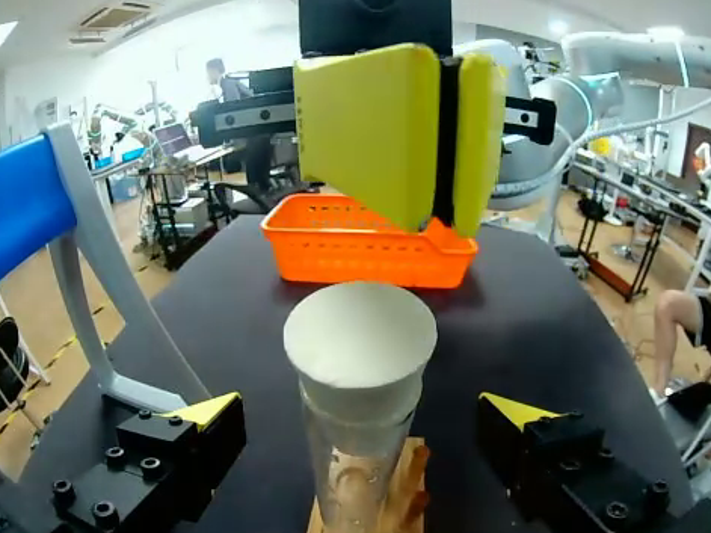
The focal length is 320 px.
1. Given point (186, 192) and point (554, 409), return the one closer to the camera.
Point (554, 409)
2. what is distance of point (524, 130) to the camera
Roughly 4.5in
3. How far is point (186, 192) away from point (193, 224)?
Roughly 20.0in
